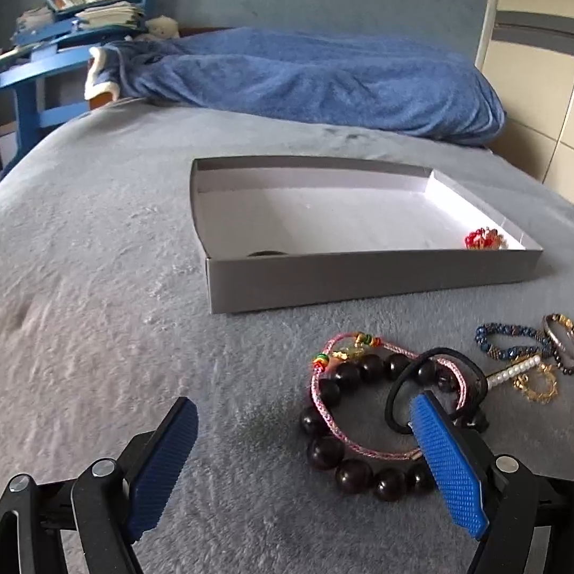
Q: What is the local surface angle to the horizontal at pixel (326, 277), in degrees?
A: 86
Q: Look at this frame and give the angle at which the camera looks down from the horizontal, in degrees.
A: 37
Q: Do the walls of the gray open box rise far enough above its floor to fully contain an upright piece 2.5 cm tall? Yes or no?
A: Yes.
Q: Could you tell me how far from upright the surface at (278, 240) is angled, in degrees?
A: 89
